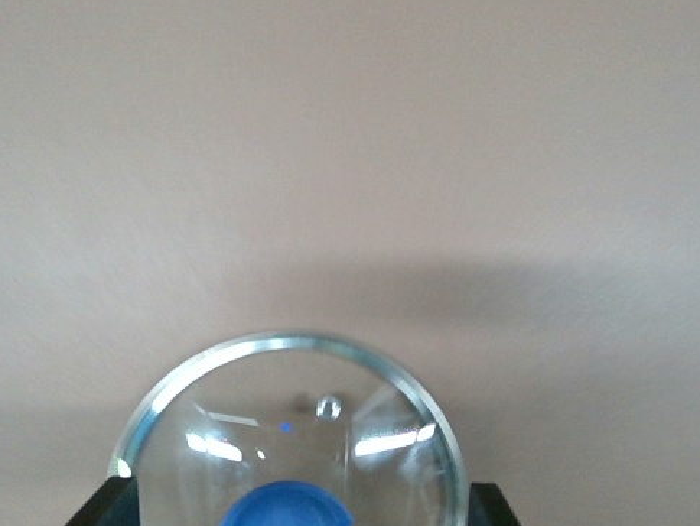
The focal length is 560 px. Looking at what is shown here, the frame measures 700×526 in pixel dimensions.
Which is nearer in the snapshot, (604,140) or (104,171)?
(104,171)

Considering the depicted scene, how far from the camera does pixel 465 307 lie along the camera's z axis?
27.7 centimetres

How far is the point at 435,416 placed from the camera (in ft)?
0.885

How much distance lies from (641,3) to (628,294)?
14.5 centimetres

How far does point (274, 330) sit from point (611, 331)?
0.170m

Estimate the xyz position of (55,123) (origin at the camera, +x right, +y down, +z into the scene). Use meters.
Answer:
(-0.136, -0.064, 0.260)

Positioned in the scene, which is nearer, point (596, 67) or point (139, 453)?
point (139, 453)

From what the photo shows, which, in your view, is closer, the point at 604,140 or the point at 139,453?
the point at 139,453

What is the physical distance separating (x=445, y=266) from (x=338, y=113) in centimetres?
9.0

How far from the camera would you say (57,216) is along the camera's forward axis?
259mm

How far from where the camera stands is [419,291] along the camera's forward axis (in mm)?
275

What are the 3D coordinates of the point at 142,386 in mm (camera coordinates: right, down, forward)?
(-99, 59, 260)

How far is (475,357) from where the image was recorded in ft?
0.908

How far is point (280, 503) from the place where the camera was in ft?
0.703

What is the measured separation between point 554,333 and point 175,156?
20.4 cm

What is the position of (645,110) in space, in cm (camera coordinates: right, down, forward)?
(14.9, -7.6, 28.9)

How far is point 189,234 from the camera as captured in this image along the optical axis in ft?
0.867

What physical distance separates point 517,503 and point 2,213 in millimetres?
287

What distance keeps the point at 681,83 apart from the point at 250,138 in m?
0.219

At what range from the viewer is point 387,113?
0.904 ft

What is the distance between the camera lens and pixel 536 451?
279 millimetres
